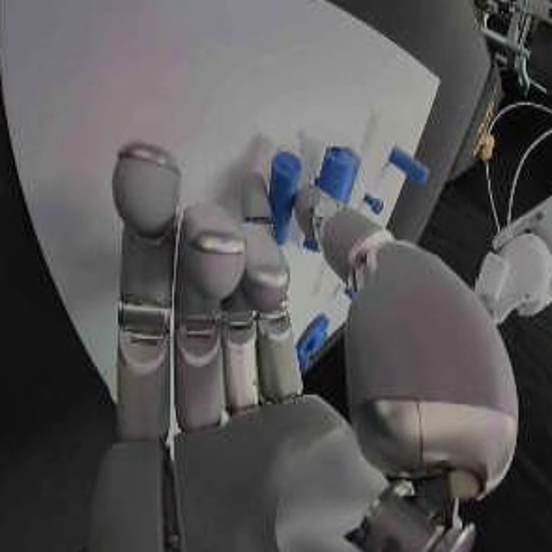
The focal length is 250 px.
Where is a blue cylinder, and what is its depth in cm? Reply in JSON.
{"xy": [339, 169], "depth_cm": 15.3}
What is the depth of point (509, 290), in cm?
27.5
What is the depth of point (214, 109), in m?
0.109
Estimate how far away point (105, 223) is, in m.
0.095
